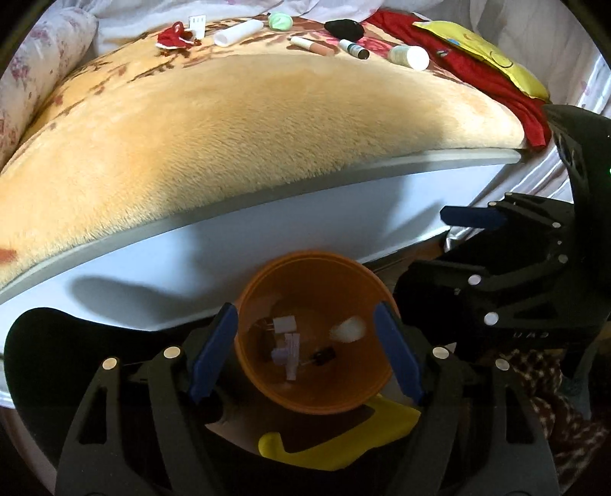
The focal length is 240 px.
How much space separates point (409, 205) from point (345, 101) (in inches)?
11.22

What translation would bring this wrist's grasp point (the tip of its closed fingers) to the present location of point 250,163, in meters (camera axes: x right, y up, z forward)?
(-0.036, 0.089, 0.010)

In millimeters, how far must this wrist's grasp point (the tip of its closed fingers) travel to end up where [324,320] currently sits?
433

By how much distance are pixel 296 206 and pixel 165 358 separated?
0.214 m

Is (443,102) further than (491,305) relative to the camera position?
Yes

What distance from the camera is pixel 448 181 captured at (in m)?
0.356

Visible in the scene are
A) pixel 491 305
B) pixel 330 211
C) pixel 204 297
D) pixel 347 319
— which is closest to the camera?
pixel 491 305

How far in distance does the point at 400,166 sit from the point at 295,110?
5.05 inches

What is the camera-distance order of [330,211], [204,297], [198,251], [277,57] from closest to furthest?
[277,57], [198,251], [330,211], [204,297]

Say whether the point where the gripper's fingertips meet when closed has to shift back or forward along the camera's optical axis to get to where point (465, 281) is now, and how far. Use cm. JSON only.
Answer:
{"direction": "back", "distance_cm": 2.4}

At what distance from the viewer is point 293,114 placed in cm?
13.6

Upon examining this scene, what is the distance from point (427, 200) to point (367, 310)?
236 mm

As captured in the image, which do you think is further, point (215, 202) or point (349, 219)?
point (349, 219)

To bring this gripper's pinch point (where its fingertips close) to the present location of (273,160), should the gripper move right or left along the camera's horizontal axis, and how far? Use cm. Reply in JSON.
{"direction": "left", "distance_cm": 2.2}

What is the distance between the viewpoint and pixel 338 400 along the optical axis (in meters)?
0.304

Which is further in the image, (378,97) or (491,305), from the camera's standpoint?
(378,97)

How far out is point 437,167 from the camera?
0.245m

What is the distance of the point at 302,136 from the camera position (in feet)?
0.473

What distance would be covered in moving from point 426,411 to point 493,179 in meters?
0.639

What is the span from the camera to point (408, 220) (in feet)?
1.493

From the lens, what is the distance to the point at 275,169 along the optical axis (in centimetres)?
15.2

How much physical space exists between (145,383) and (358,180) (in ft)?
0.693

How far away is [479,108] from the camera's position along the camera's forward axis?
203 millimetres

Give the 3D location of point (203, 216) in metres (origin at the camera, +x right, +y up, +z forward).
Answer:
(-0.075, 0.023, 0.158)

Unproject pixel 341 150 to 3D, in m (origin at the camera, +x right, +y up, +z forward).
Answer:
(0.025, 0.072, 0.160)

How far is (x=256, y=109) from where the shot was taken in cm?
12.7

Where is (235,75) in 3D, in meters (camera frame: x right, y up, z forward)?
(-0.053, 0.128, 0.134)
